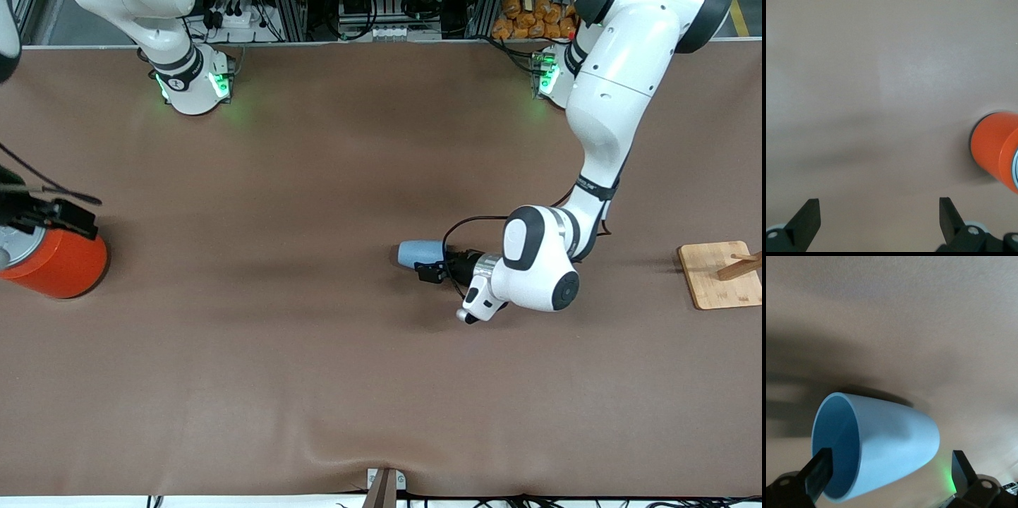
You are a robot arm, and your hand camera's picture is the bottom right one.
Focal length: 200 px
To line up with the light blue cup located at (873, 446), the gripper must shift left.
